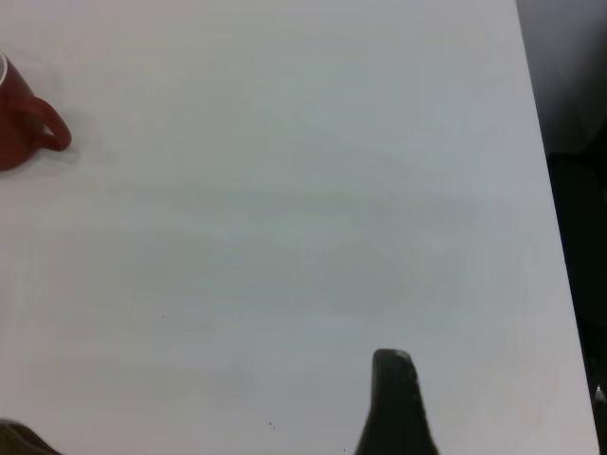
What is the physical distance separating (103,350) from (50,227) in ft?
0.430

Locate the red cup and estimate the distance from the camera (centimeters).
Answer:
(18,123), 50.9 centimeters

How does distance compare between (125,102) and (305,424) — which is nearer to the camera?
(305,424)

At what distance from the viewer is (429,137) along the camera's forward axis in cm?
58.8

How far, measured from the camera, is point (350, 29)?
2.165ft

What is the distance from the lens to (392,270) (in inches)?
20.27

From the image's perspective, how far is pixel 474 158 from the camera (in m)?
0.578

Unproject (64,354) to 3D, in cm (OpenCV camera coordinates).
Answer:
(-18.9, 9.9, 46.8)

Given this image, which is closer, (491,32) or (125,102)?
(125,102)

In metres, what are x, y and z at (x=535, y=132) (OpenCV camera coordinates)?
(0.243, -0.103, 0.596)

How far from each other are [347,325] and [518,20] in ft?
1.420

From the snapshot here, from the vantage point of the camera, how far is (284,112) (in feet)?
1.963

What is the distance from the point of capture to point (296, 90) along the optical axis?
613 mm

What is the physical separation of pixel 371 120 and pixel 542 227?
0.645ft

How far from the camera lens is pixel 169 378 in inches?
18.20

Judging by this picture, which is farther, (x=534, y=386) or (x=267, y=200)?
(x=267, y=200)

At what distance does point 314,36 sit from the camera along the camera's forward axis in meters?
0.653

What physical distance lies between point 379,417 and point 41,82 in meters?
0.610
